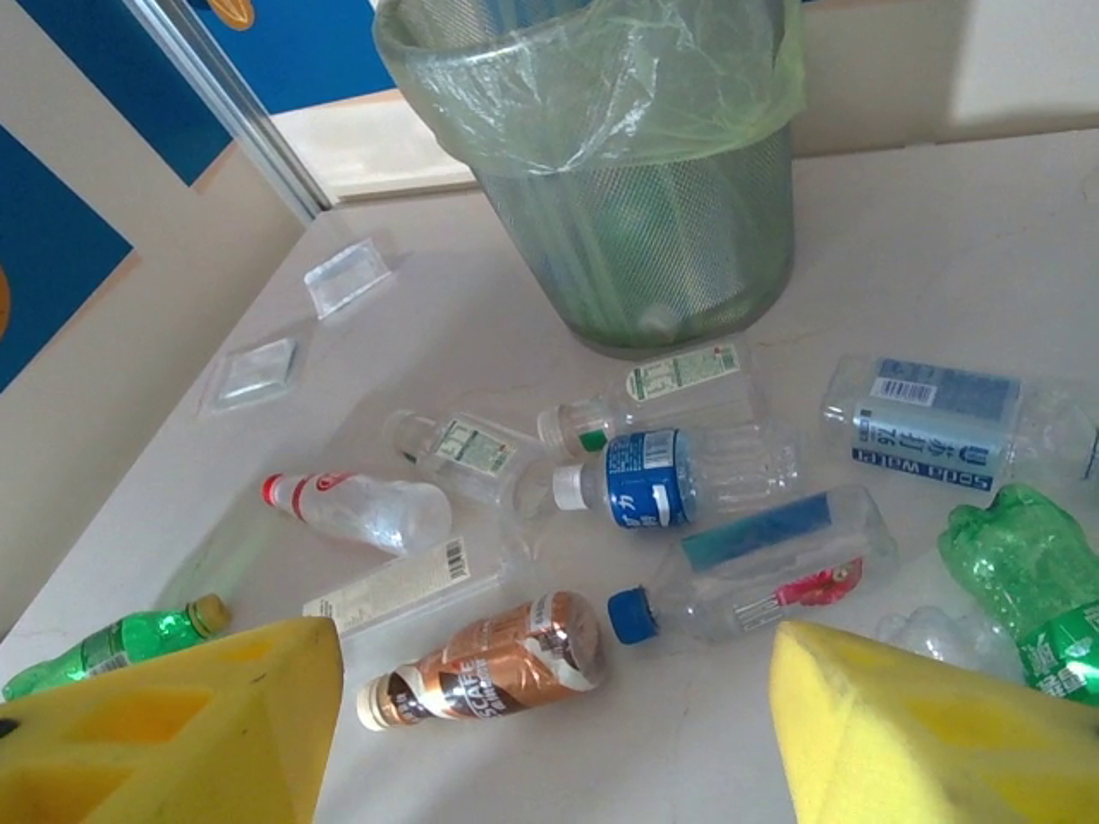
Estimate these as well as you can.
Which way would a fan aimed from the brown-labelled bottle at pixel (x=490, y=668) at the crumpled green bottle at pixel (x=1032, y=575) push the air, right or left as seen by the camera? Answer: right
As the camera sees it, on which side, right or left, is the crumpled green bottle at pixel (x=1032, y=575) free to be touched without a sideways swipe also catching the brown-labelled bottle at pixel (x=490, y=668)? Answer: right
